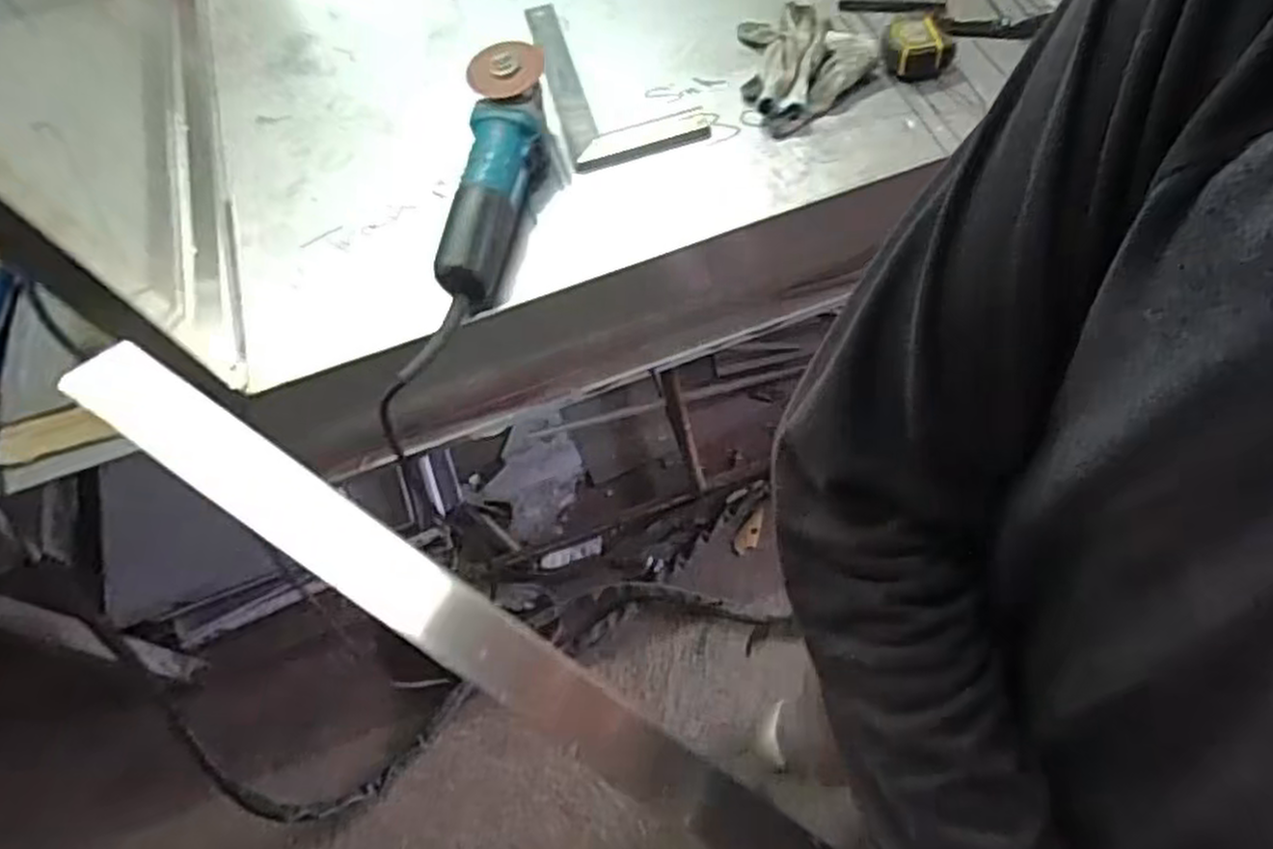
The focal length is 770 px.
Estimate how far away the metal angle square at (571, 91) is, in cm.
89.2
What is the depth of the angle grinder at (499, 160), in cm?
78.0
